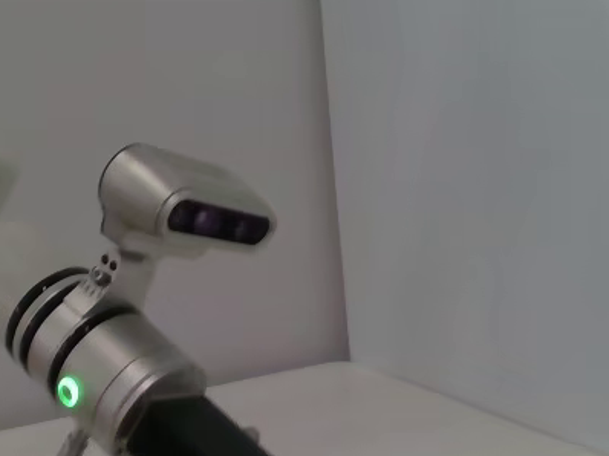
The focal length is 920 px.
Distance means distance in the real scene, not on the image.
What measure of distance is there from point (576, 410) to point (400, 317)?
0.730 feet

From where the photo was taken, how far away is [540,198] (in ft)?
2.57

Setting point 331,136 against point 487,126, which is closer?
point 487,126

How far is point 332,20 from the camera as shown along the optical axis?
980 mm

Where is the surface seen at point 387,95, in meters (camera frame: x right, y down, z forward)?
(0.081, -0.130, 0.912)

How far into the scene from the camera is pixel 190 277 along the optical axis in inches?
37.48

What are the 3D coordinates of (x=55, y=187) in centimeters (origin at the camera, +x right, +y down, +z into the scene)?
(-23.7, -3.9, 87.2)

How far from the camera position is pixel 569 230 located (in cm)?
76.4

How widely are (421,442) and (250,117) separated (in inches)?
15.14

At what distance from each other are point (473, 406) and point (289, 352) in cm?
21.8

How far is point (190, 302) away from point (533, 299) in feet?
1.13

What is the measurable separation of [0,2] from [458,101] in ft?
1.40

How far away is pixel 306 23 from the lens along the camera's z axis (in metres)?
1.02

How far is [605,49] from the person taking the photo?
0.71 meters

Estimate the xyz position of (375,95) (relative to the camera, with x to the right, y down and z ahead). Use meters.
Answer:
(0.071, -0.132, 0.928)

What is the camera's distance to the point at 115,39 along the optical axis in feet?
2.93

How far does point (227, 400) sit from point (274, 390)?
0.167ft

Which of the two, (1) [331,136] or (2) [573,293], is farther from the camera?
(1) [331,136]

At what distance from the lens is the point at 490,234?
0.84 m

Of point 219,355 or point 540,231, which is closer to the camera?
point 540,231

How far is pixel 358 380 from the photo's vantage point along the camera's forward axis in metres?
0.96
